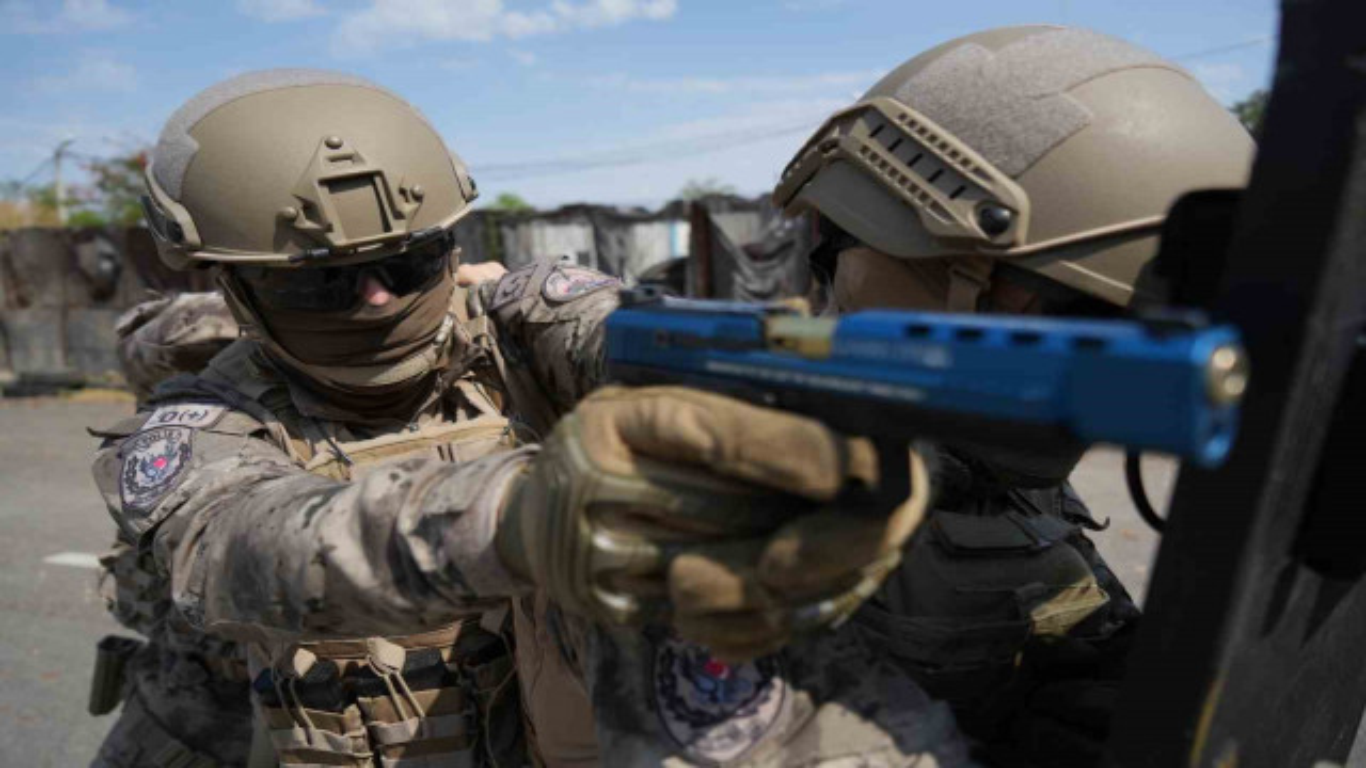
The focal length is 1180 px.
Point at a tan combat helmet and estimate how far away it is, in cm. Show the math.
Position in the image: (1023, 158)
Endpoints: (784, 171), (1253, 146)
Size in the image = √((1253 − 784)² + (171 − 146)²) = 470 px
Real size ≈ 22.4 cm
Depth = focal length × real size / size in the image = 1180 × 22.4 / 470 = 56.2 cm
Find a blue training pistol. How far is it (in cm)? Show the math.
Position in the image: (946, 374)
Endpoints: (607, 342), (1241, 400)
Size in the image = √((1241 − 607)² + (400 − 342)²) = 637 px
Real size ≈ 21.1 cm
Depth = focal length × real size / size in the image = 1180 × 21.1 / 637 = 39.1 cm
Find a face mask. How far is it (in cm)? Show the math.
Position in the image: (361, 348)
Endpoints: (235, 310), (449, 357)
Size in the image = √((449 − 235)² + (357 − 310)²) = 219 px
Real size ≈ 15.3 cm
Depth = focal length × real size / size in the image = 1180 × 15.3 / 219 = 82.4 cm
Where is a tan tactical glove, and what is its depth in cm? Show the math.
Position in the image: (703, 519)
Endpoints: (511, 502), (908, 536)
Size in the image = √((908 − 511)² + (536 − 502)²) = 398 px
Real size ≈ 15.0 cm
Depth = focal length × real size / size in the image = 1180 × 15.0 / 398 = 44.5 cm
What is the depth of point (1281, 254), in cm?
37.7
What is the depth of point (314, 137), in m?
0.82
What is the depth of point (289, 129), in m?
0.81
